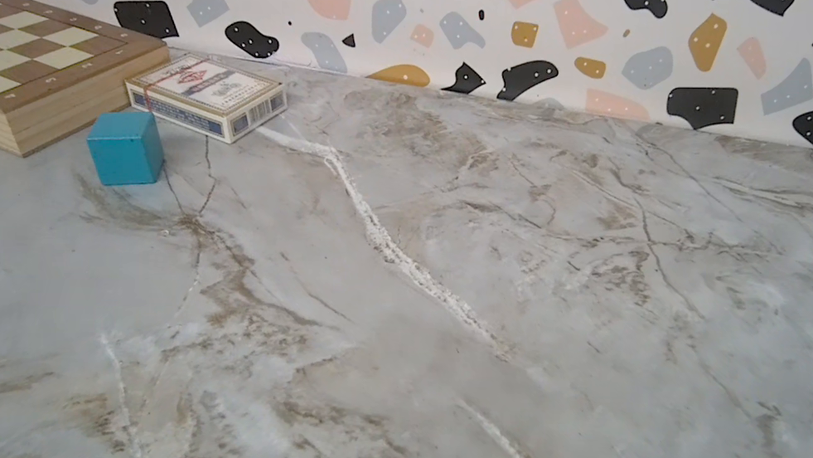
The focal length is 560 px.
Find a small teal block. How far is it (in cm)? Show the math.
Position in the image: (122, 140)
Opposite edges: (121, 112), (128, 183)
Span in pixels = √((128 − 121)² + (183 − 112)²) = 71 px
True span ≈ 3.9 cm
Distance from the camera = focal length × true span / span in pixels = 560 × 3.9 / 71 = 30.8 cm
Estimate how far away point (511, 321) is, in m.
0.272
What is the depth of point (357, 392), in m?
0.233
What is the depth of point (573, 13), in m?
0.447
